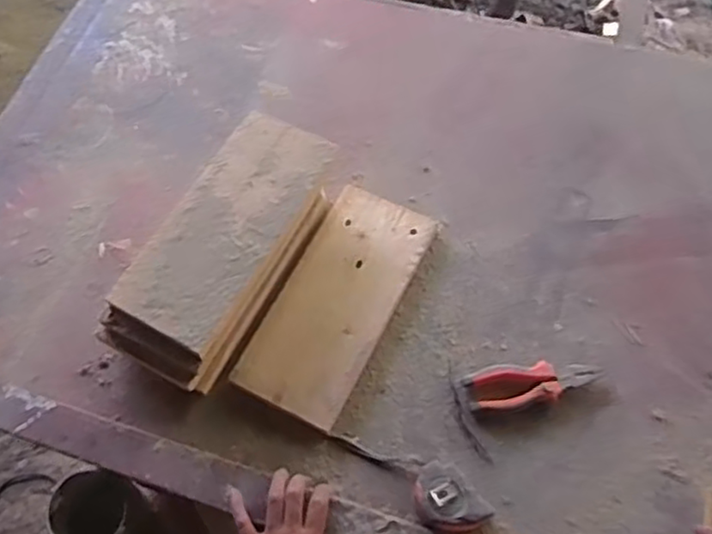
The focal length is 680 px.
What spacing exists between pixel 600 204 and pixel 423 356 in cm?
33.2

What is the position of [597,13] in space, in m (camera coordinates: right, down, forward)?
(0.855, -0.905, 2.503)

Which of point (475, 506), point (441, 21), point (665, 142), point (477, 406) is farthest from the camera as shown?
point (441, 21)

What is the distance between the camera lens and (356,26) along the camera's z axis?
112.1 cm

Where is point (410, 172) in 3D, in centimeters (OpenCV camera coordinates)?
(8.0, -13.9, 101.3)

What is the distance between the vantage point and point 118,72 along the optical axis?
1.101 meters

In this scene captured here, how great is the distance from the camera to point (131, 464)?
774mm

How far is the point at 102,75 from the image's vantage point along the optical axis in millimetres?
1097

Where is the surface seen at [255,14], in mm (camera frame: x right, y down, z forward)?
(-174, -435, 1159)

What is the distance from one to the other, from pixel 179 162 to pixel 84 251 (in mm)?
199

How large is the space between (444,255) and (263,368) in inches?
11.53

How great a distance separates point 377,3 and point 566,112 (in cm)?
36.9

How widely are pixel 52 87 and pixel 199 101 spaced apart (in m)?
0.249

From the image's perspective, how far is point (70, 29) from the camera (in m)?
1.152

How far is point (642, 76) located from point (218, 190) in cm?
66.4

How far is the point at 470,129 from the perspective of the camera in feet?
3.371

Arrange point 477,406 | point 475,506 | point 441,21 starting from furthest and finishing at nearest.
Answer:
point 441,21
point 477,406
point 475,506

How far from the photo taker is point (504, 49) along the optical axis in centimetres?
105.5

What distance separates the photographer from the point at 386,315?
34.60 inches

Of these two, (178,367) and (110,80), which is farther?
(110,80)

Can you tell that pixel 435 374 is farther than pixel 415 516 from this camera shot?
Yes

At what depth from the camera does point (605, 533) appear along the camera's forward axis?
0.776 m
